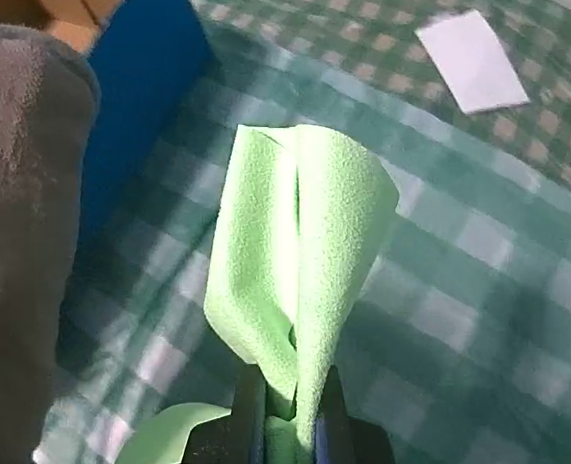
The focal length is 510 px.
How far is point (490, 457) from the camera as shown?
10.12 inches

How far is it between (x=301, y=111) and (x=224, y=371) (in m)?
0.185

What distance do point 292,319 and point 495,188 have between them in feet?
0.813

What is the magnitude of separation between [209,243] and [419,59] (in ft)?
1.845

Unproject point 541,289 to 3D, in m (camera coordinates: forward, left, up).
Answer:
(0.285, -0.159, -0.035)

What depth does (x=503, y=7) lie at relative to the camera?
714 mm

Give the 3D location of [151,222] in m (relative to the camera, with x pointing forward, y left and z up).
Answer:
(0.341, 0.093, 0.007)

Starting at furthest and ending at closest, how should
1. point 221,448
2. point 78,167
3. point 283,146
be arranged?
point 78,167, point 283,146, point 221,448

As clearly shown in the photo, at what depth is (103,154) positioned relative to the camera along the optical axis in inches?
12.37

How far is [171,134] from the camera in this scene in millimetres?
364

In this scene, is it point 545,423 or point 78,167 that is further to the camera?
point 545,423

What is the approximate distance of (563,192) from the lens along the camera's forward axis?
0.992 ft

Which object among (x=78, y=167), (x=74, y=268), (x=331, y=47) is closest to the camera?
(x=78, y=167)

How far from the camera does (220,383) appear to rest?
0.974 ft

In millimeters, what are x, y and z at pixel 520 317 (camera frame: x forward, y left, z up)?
(282, -143, -51)

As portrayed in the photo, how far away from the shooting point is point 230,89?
0.369m

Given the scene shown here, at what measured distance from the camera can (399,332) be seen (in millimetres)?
292

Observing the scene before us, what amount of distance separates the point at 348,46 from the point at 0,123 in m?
0.707

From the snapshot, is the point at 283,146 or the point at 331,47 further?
the point at 331,47

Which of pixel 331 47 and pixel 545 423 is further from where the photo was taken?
pixel 331 47

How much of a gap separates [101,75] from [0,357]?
0.585 feet

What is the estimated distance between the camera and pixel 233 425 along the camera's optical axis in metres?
0.091

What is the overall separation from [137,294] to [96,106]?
0.529ft
